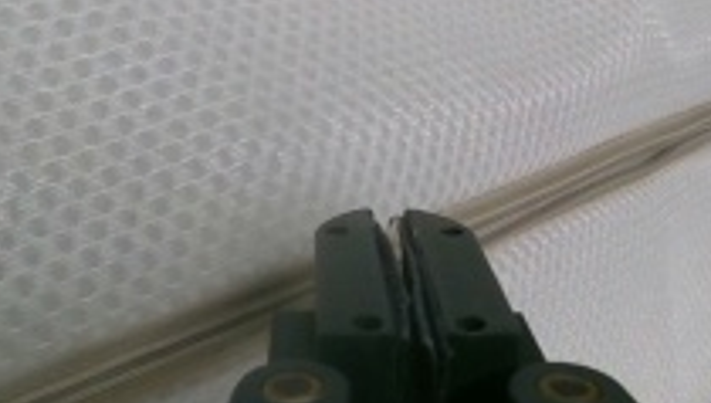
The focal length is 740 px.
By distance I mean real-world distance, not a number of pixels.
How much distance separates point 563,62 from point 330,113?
0.09 metres

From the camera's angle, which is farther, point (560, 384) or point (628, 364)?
point (628, 364)

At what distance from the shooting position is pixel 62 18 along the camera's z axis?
11.6cm

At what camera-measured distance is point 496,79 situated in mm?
184

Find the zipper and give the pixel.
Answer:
(279, 306)

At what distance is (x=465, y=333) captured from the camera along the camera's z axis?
0.08 m

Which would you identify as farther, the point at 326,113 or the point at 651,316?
the point at 651,316

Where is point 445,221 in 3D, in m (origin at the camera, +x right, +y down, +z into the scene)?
(0.013, 0.003, 0.106)

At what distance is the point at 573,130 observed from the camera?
0.680 feet

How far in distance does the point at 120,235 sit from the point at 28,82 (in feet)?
0.09

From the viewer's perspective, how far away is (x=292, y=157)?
0.464ft

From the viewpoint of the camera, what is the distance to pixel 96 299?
11.4 cm

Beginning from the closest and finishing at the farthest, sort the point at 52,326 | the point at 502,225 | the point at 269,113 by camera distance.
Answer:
the point at 52,326
the point at 269,113
the point at 502,225

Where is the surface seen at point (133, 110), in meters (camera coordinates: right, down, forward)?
(-0.037, -0.015, 0.122)

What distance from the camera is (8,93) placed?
10.9 centimetres

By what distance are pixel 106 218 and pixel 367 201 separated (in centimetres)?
5.6

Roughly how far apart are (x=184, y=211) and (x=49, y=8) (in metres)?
0.04

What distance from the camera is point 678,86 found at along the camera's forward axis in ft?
0.82
